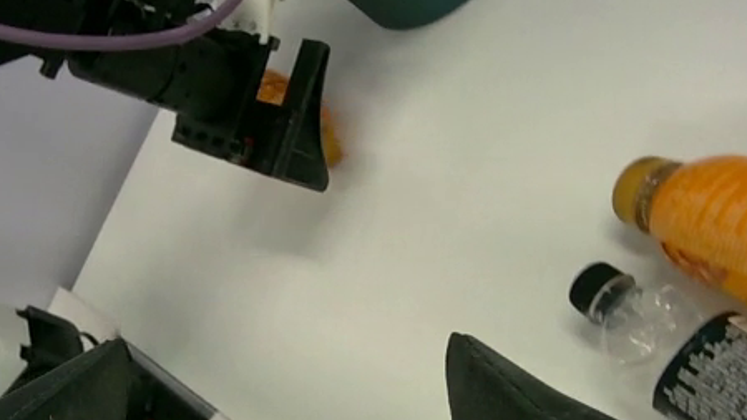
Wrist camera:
<question>To place the gold cap near (641,175) at the horizontal centre of the image, should we move it left or right?</question>
<answer>Left.</answer>
<question>Which side of the orange bottle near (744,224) are the jaws on in the picture, left or right?</question>
<answer>Left.</answer>
